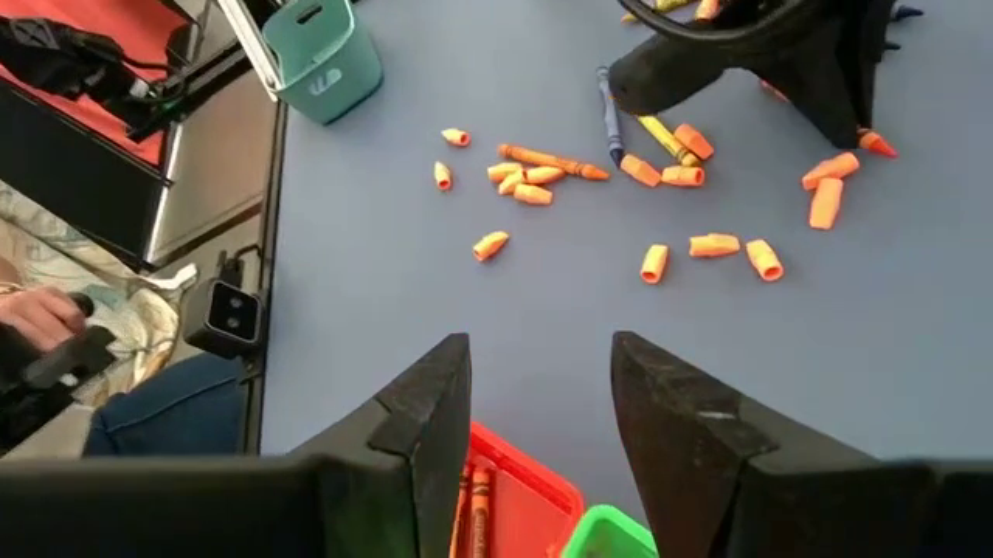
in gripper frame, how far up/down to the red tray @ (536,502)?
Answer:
Down by 13.7cm.
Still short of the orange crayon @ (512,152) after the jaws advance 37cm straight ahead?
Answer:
No
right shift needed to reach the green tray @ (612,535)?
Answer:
Yes
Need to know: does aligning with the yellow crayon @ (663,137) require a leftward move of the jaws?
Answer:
No
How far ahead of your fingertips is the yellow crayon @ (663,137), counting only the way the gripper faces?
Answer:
Approx. 22.8cm.
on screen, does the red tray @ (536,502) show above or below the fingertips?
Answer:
Below.
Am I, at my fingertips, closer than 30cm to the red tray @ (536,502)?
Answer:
Yes
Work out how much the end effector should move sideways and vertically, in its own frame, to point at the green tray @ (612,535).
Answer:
Right by 3.3cm / down by 10.1cm.
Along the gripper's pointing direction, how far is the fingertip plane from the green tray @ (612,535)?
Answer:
About 4.7cm.
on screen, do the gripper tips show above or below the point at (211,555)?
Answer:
Above.
